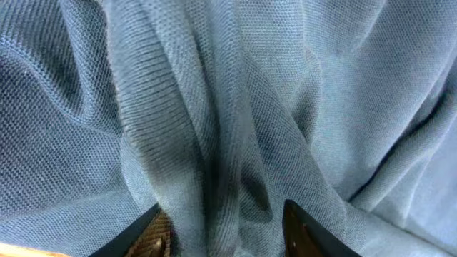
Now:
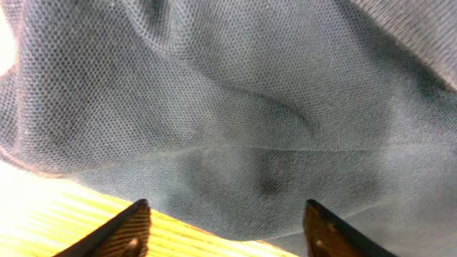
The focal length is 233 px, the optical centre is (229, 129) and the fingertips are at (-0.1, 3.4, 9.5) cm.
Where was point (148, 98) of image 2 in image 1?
[63, 149]
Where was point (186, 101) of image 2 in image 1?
[102, 150]
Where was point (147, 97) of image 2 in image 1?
[61, 149]
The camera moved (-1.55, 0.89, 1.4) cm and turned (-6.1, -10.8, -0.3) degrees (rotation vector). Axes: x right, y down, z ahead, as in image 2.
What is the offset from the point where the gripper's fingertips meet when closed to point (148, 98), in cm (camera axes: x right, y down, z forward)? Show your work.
Match in image 1: (63, 149)
Lens distortion: small
With the camera's turn undone = (63, 149) rotated by (6.1, 10.8, 0.3) degrees = (122, 123)
Shift in x = 122 - 148 = -26 px
Pixels from centre = 122 - 229 = -107 px
Depth = (focal length × move right - pixels from centre × move ahead) / shift = (233 × (-1.55) - (-107) × 1.4) / (-26) = (-361.15 - (-149.8)) / (-26) = -211.35 / (-26) = 8.1 cm
Right of the camera = (x - centre x) × depth / focal length = (148 - 229) × 8.1 / 233 = -2.8 cm
Down from the camera = (y - centre y) × depth / focal length = (98 - 129) × 8.1 / 233 = -1.1 cm
Offset = (right, down, depth) - fingertips = (-2.8, -1.1, 8.1) - (-0.1, 3.4, 9.5) = (-2.7, -4.5, -1.4) cm
Would closing now pinch that exact spot? no
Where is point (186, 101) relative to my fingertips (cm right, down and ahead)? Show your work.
Match in image 1: (102, 150)
Lens distortion: small
With the camera's turn undone = (102, 150) rotated by (6.1, 10.8, 0.3) degrees = (155, 124)
Shift in x = 155 - 186 = -31 px
Pixels from centre = 155 - 229 = -74 px
Depth = (focal length × move right - pixels from centre × move ahead) / shift = (233 × (-1.55) - (-74) × 1.4) / (-31) = (-361.15 - (-103.6)) / (-31) = -257.55 / (-31) = 8.3 cm
Right of the camera = (x - centre x) × depth / focal length = (186 - 229) × 8.3 / 233 = -1.5 cm
Down from the camera = (y - centre y) × depth / focal length = (101 - 129) × 8.3 / 233 = -1.0 cm
Offset = (right, down, depth) - fingertips = (-1.5, -1.0, 8.3) - (-0.1, 3.4, 9.5) = (-1.4, -4.4, -1.2) cm
Would closing now pinch that exact spot? no
